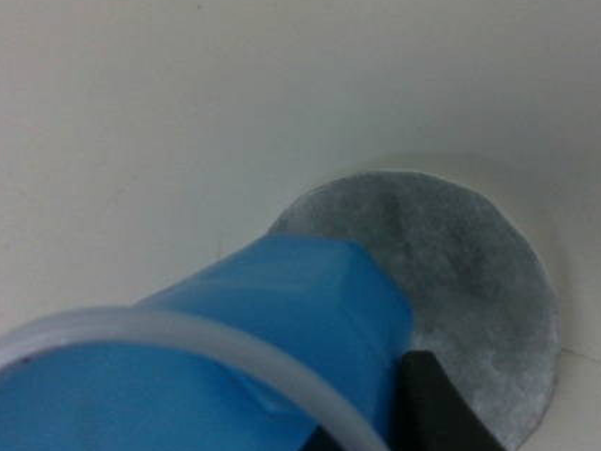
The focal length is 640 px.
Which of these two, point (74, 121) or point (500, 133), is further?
point (74, 121)

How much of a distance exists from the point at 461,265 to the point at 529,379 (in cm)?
3.4

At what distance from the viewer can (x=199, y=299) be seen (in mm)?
181

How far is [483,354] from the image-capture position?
16.4 centimetres

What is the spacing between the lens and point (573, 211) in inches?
6.36

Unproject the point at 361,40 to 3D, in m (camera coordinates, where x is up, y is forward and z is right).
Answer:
(0.051, 0.176, 0.017)

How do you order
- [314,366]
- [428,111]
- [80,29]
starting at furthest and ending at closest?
[80,29] → [428,111] → [314,366]

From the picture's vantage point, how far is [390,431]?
103mm

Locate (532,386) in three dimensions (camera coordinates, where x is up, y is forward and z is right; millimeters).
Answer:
(-41, 161, 60)

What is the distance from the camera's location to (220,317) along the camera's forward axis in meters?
0.171

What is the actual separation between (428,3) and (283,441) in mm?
121

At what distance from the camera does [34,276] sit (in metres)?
0.204

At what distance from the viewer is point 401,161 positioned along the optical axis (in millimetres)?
173

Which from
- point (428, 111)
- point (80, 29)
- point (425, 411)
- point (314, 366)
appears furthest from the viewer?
point (80, 29)

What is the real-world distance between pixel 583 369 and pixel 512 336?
2.0 centimetres

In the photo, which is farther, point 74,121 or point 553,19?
point 74,121

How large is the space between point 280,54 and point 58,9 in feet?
0.234

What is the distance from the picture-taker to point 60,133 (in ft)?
0.660

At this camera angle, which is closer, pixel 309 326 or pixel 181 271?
pixel 309 326

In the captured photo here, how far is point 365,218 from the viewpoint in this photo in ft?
0.562

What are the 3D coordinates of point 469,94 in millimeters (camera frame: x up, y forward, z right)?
(35, 169, 45)

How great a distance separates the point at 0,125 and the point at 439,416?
17.2cm

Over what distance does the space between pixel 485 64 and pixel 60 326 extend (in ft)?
0.476
